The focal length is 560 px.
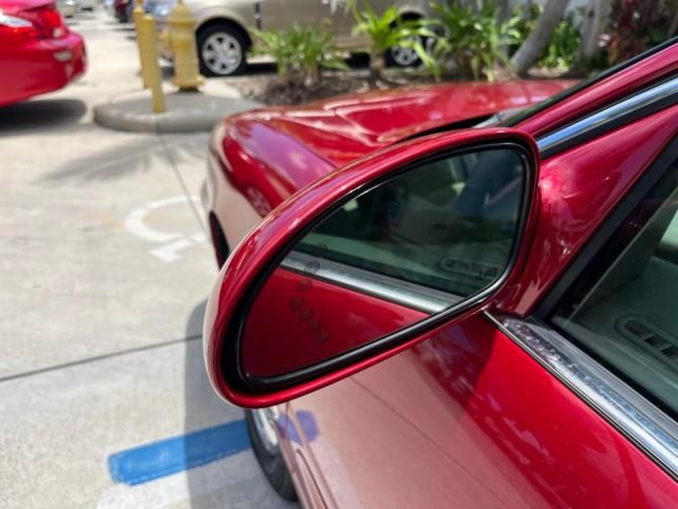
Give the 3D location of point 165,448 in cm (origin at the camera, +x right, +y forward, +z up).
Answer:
(-71, 232, -80)

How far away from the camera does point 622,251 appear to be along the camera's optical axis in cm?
101

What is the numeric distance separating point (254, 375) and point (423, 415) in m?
0.34

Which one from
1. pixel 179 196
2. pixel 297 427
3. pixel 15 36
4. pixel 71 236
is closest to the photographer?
pixel 297 427

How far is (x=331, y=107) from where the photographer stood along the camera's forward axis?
251 centimetres

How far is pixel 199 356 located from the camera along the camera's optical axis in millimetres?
2844

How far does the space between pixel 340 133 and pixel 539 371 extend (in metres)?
1.36

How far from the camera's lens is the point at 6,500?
6.66 ft

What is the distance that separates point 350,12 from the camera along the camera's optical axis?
9.30 metres

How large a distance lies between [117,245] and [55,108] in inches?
174

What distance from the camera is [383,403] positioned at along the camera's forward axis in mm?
1214

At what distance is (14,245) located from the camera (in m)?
3.77

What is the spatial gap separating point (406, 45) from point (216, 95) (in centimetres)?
260

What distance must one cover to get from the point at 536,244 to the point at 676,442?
43cm

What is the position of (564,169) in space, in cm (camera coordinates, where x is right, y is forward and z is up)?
(46, 115, 17)

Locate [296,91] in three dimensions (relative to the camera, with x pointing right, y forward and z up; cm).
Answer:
(-58, 779, 225)

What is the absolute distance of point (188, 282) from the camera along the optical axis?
346 cm

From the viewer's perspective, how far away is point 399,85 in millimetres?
8102

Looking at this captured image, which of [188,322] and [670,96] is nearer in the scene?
[670,96]

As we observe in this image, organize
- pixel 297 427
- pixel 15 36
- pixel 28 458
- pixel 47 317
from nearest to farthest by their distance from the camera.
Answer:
pixel 297 427 < pixel 28 458 < pixel 47 317 < pixel 15 36

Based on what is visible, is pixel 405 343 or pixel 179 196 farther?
pixel 179 196

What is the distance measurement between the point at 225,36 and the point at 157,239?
236 inches
